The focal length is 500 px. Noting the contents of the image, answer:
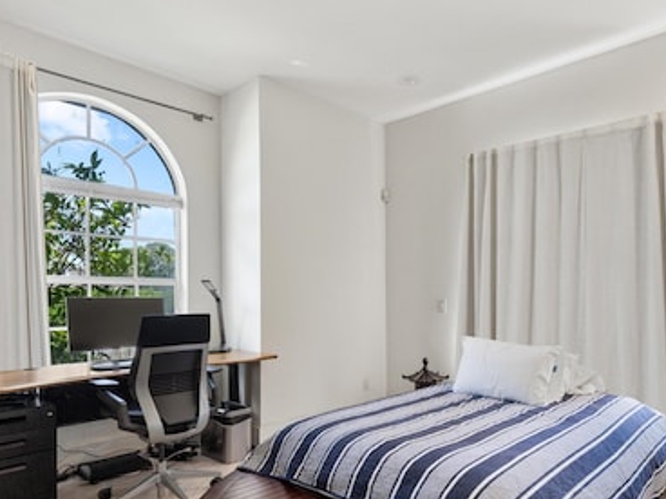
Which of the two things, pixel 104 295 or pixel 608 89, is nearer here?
pixel 608 89

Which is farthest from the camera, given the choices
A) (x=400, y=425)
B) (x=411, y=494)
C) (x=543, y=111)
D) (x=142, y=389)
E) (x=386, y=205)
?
(x=386, y=205)

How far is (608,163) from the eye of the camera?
3.19 metres

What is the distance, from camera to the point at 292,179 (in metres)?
4.23

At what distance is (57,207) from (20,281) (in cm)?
62

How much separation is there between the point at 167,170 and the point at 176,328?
1.79 metres

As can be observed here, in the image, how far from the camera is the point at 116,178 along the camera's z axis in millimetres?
4038

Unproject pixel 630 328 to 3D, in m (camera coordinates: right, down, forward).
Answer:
(1.96, 0.52, 2.99)

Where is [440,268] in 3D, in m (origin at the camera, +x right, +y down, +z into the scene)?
(0.97, 0.18, 4.33)

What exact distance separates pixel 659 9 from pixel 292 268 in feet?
10.0

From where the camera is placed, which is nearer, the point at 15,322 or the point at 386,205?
the point at 15,322

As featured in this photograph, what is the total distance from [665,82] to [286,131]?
2763 mm

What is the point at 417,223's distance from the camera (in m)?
4.56

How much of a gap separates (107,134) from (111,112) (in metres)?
0.17

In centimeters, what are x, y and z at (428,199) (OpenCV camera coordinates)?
(88, -44, 449)

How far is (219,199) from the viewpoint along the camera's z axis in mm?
4480

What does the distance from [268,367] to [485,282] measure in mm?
1825

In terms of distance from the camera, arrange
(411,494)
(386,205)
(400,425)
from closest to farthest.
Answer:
(411,494), (400,425), (386,205)

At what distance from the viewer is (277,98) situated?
4.21 meters

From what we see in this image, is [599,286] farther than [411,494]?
Yes

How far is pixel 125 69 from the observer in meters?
4.07

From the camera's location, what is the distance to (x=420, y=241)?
178 inches

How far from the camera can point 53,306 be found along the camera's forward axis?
3.71 m
